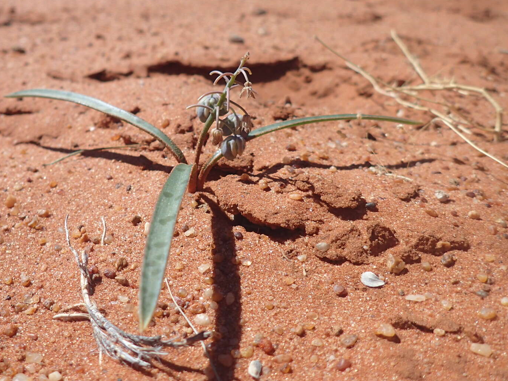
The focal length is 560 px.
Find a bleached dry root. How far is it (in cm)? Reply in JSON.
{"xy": [110, 331], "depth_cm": 15.4}
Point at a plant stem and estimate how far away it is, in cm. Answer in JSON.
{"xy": [207, 126], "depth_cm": 17.0}
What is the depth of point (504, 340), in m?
0.152
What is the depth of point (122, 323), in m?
0.159
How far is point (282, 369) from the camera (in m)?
0.150
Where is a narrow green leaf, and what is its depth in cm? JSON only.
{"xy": [106, 111], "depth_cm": 19.5}
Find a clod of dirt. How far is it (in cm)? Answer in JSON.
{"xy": [291, 207], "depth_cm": 17.8}
